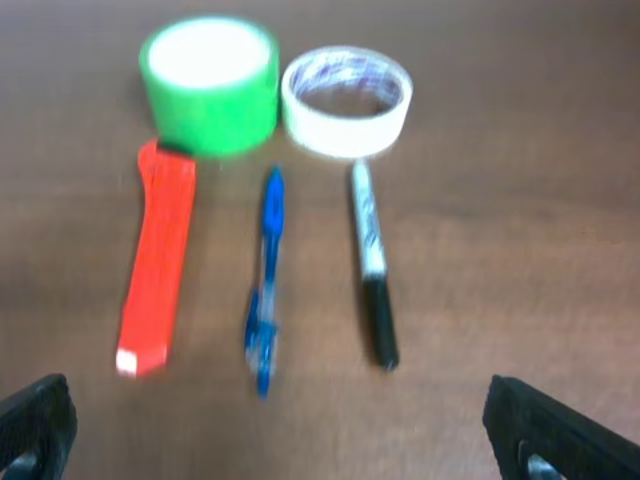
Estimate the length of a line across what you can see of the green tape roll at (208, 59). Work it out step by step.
Real size ~ 8.3 cm
Opposite edges: (146, 87), (278, 87)
Apparent size = 278 - 146 = 132 px
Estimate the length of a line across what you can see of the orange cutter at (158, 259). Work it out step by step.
Real size ~ 2.5 cm
Opposite edges: (136, 257), (183, 262)
Apparent size = sqrt((183 - 136)**2 + (262 - 257)**2) = 47 px
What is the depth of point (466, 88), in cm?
34.5
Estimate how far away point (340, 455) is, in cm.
18.4
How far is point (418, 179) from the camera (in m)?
0.283
